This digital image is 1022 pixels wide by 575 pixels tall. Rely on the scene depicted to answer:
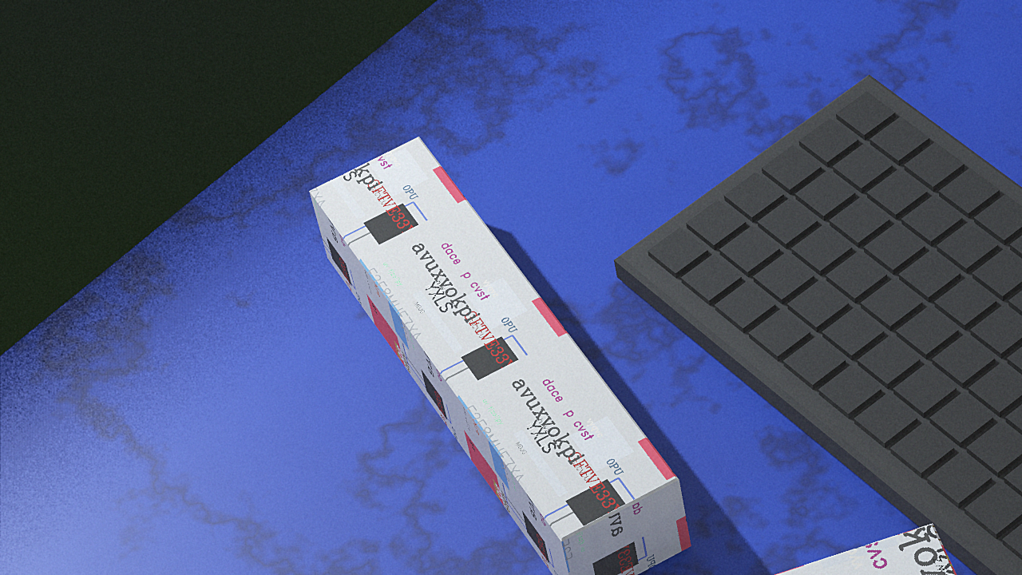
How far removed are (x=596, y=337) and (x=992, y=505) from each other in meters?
0.18

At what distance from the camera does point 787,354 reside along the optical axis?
56.83 inches

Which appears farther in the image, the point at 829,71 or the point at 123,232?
the point at 123,232

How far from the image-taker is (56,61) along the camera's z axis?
6.519 ft

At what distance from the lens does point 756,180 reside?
149.7 centimetres

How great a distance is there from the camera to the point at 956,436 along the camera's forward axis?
1.41 m

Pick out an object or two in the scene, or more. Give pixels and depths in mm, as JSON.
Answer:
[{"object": "box", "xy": [500, 368], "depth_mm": 1424}]

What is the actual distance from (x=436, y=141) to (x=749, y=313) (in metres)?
0.17

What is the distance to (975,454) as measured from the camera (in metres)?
1.40

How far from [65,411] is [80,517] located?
2.04 inches

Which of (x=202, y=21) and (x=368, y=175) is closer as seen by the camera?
(x=368, y=175)

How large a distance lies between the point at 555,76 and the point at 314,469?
0.21 m

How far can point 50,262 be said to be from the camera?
2061mm

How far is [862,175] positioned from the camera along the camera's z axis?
1.49 m

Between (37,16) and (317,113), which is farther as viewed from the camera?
(37,16)

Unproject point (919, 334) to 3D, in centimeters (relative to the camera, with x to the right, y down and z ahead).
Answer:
(14.8, 1.7, 143.7)

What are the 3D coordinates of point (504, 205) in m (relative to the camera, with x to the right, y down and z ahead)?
(-0.003, -0.032, 1.529)

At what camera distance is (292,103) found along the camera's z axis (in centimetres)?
214.3
